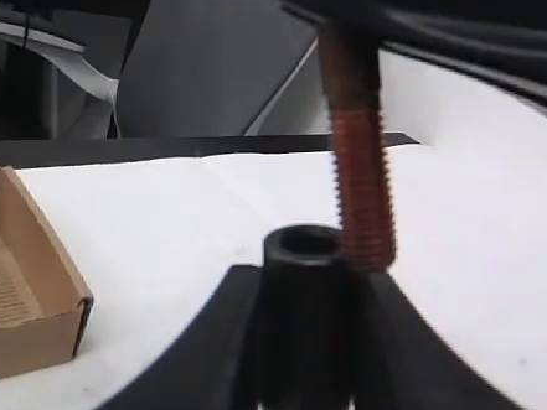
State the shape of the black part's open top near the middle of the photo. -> It is round, like a ring.
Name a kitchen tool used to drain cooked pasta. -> A colander
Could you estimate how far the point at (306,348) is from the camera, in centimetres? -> About 10.7 cm
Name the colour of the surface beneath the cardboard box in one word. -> White
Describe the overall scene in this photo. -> A reddish-brown threaded rod hangs down beside the open top of a black cylindrical part over a white surface. An open cardboard box sits at the left edge, and dark objects fill the background. Blurry dark parts appear at the top and bottom of the view.
